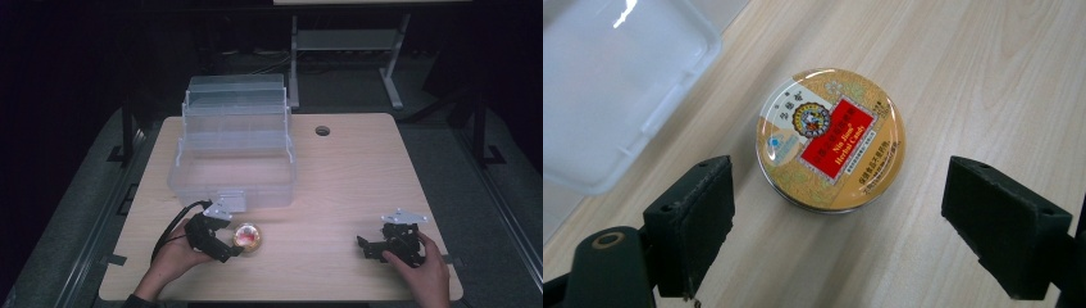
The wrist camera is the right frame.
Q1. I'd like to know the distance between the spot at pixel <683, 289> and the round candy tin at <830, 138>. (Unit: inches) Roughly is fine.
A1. 3 in.

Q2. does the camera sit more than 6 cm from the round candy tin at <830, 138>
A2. Yes.

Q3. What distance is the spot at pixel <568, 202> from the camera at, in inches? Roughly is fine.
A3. 5 in.

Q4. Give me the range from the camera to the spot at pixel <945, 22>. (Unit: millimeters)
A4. 186 mm.

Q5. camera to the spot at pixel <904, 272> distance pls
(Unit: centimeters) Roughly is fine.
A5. 14 cm.

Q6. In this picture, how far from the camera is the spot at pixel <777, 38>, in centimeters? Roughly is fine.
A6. 17 cm.

